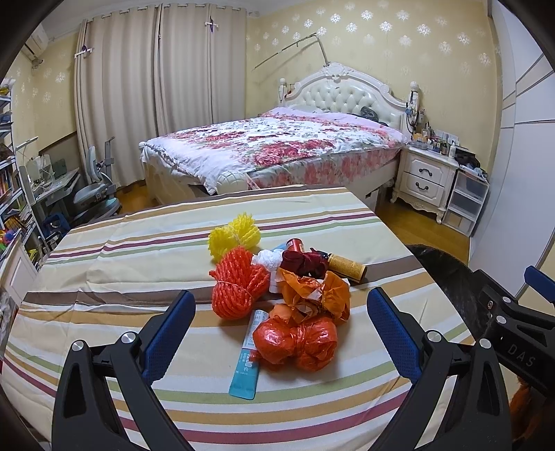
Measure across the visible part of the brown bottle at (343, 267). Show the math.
Real span ≈ 5.0 cm
Opposite edges: (327, 261), (365, 275)
Span in the image = √((365 - 327)² + (275 - 261)²) = 40 px
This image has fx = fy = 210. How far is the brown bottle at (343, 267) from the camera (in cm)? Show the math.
Depth = focal length × real span / span in the image = 210 × 5.0 / 40 = 26.2 cm
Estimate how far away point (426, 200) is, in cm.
150.1
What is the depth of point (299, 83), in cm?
228.4
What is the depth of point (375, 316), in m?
0.096
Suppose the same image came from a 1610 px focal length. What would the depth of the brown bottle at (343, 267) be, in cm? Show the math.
Depth = focal length × real span / span in the image = 1610 × 5.0 / 40 = 201.2 cm
